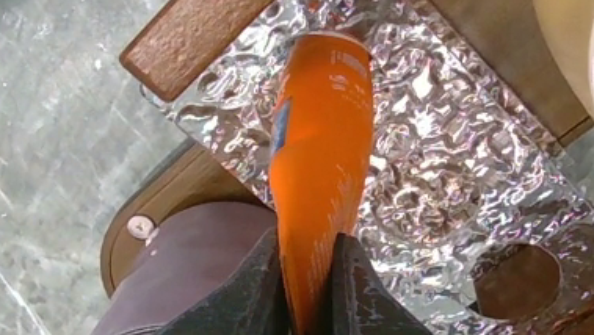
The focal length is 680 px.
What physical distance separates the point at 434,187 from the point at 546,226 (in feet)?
0.13

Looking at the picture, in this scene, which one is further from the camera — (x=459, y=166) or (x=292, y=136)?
(x=459, y=166)

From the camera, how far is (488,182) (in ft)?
0.68

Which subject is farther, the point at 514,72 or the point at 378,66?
the point at 514,72

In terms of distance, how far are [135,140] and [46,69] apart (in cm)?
4.7

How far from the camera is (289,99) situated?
17.7 cm

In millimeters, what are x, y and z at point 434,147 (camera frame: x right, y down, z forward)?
(42, -6, 204)

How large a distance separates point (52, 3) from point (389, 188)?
0.16 meters

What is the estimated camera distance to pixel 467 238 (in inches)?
8.61

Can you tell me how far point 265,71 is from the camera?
0.19 meters

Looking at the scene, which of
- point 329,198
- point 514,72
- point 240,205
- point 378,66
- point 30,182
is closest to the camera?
point 329,198

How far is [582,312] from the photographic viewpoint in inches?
8.97

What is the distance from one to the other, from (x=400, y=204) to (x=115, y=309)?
102mm

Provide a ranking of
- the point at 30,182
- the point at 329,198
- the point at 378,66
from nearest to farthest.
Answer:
the point at 329,198
the point at 378,66
the point at 30,182

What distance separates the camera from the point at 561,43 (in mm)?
170

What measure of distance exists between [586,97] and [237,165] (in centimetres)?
10.2

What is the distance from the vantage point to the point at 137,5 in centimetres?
27.7

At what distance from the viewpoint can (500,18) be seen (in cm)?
24.2

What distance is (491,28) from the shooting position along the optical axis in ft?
0.80

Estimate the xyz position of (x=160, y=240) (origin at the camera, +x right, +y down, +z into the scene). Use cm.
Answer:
(-5.3, 2.8, 26.9)

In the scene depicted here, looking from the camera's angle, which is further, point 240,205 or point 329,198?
point 240,205

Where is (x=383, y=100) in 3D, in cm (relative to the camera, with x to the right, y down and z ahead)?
(2.6, -2.0, 19.8)

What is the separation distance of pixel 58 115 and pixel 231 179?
8.4 centimetres
